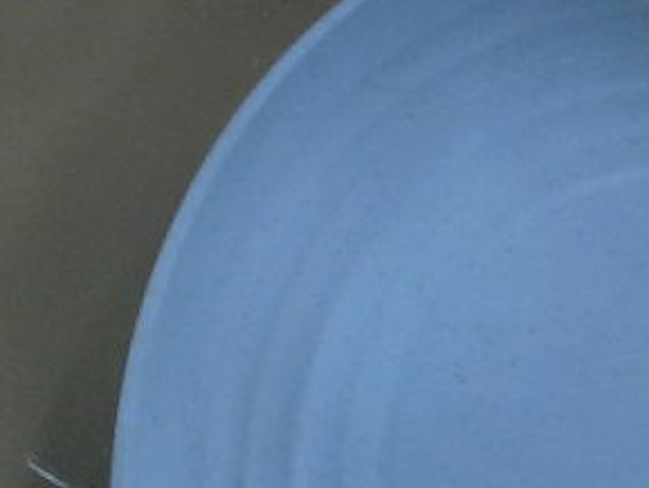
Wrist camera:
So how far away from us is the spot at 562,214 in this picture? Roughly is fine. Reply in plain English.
The spot at 562,214 sits 8 inches from the camera.

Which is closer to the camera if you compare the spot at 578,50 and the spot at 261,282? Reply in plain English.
When the spot at 578,50 and the spot at 261,282 are compared by distance to the camera, the closer is the spot at 261,282.

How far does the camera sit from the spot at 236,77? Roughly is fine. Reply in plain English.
The range from the camera to the spot at 236,77 is 8 inches.

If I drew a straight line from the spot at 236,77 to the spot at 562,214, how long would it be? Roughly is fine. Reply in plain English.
The spot at 236,77 and the spot at 562,214 sit about 3 inches from each other.

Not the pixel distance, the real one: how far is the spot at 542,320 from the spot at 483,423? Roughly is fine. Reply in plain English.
The direct distance between the spot at 542,320 and the spot at 483,423 works out to 1 inch.

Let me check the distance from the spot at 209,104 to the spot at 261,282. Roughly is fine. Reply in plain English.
The estimated distance from the spot at 261,282 to the spot at 209,104 is 2 inches.

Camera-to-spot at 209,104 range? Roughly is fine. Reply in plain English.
The distance between the lens and the spot at 209,104 is 8 inches.

